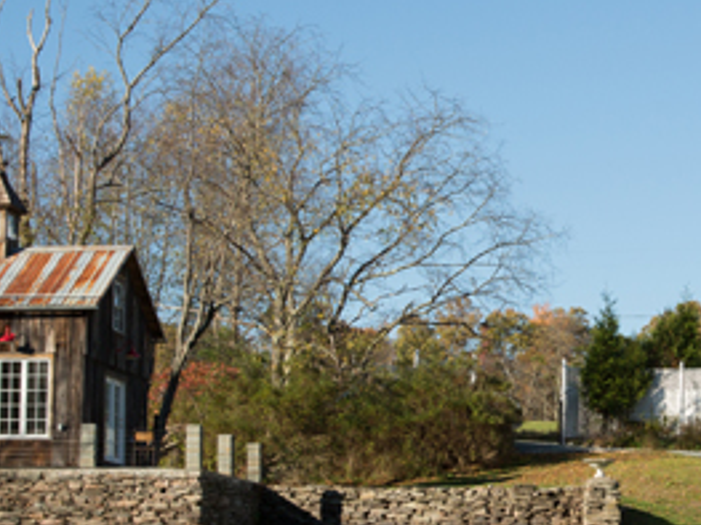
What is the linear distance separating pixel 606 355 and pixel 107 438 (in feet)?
54.6

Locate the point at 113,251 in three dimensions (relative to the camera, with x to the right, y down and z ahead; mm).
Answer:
(-4589, -211, 29605)

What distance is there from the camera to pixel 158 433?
114 ft

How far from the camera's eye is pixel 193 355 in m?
47.7

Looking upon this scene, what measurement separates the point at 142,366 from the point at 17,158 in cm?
1162

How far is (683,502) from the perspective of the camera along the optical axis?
93.2ft

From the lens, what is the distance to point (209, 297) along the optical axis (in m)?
37.6

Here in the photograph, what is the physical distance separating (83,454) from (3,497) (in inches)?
68.5

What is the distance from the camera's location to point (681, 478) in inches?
1199

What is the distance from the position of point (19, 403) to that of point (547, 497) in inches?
386

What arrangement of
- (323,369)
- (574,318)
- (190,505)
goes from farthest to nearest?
(574,318) → (323,369) → (190,505)

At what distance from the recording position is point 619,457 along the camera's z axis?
1383 inches

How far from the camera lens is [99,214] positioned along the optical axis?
143ft

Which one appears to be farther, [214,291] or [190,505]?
[214,291]

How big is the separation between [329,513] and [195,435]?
12.0 ft

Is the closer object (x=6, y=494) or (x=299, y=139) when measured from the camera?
(x=6, y=494)

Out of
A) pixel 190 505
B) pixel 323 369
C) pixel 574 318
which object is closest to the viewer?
pixel 190 505

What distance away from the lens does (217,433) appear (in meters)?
33.0

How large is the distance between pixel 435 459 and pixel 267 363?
4497 millimetres

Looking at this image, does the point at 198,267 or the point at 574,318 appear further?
the point at 574,318

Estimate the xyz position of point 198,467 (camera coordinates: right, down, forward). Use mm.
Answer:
(-2539, 3479, 25494)

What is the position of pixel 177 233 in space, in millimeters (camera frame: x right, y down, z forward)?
(-4948, -851, 43517)

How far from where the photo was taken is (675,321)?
45.4 m
